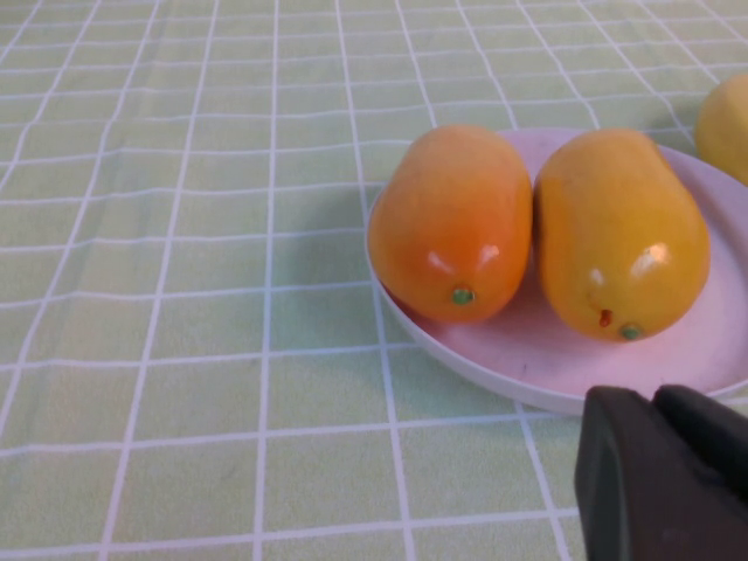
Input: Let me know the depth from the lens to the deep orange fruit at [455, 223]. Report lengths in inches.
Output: About 10 in from the camera.
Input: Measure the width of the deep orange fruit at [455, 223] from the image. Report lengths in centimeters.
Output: I'd say 7 cm.
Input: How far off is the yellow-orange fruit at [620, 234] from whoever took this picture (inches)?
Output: About 10 in from the camera.
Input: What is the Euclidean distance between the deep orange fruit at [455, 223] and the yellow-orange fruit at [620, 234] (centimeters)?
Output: roughly 6 cm
